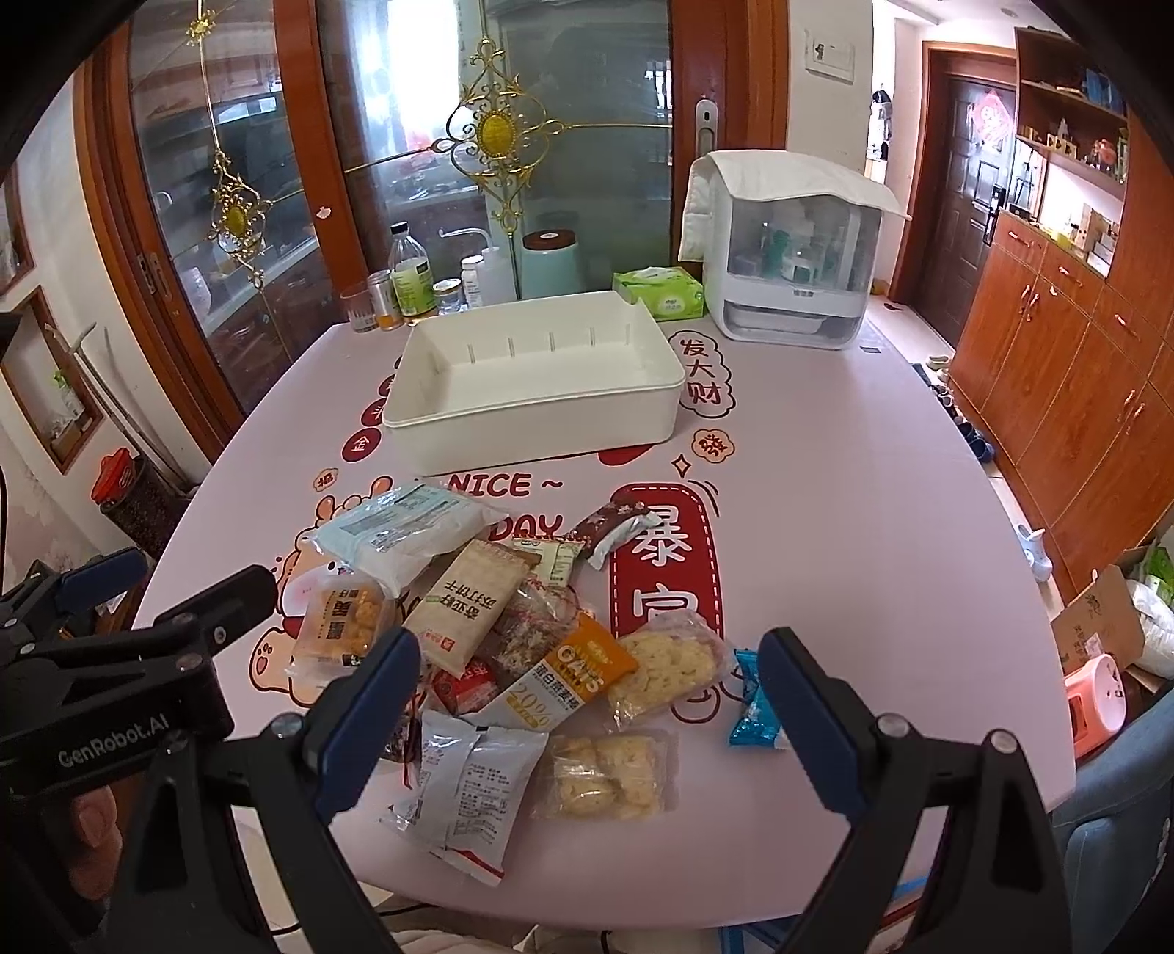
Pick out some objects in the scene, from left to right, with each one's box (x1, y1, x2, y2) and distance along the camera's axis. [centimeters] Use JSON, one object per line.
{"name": "white blue plastic package", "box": [310, 483, 505, 599], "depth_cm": 34.2}
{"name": "white plastic bin", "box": [382, 291, 685, 475], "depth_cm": 58.0}
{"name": "green labeled bottle", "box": [389, 222, 435, 324], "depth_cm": 65.6}
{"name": "beige cracker packet", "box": [404, 539, 530, 677], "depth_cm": 31.8}
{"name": "beige cracker packet", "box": [464, 613, 638, 732], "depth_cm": 28.6}
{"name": "teal canister", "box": [520, 229, 586, 299], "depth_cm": 63.3}
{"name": "brown candy wrapper", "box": [566, 495, 661, 570], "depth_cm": 40.4}
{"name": "green tissue pack", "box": [613, 266, 705, 321], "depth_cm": 64.2}
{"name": "blue snack wrapper", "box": [729, 649, 790, 749], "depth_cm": 27.4}

